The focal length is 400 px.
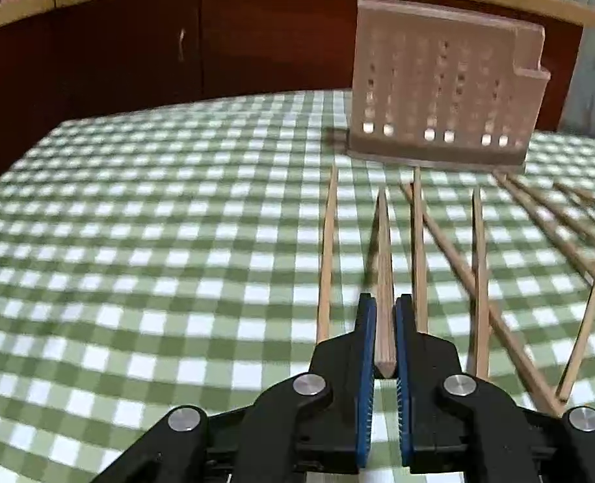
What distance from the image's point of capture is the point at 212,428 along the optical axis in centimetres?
7.2

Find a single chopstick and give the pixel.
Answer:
(383,270)

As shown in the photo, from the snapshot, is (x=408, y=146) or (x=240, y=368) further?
(x=408, y=146)

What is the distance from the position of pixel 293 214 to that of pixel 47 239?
0.202 meters

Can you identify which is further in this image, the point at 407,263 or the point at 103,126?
the point at 103,126

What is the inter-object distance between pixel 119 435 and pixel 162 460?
13.1cm

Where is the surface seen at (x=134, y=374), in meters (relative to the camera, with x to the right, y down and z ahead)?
(-0.086, 0.068, 0.188)

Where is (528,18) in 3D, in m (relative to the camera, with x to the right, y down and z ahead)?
(0.398, -0.403, 0.551)

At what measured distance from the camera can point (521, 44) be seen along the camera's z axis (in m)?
0.311

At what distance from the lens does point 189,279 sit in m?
0.243

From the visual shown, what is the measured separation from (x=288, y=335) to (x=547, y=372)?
0.140 meters

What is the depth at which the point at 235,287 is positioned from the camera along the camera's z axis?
23.7cm

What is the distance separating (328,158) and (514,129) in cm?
17.8

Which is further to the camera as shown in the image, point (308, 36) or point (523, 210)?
point (308, 36)

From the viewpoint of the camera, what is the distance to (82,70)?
708 mm

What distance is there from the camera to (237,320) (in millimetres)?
217

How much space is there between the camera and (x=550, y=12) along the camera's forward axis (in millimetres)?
518

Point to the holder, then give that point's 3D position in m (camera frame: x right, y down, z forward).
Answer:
[445,95], at (0.123, -0.125, 0.309)

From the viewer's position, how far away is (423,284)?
226 mm
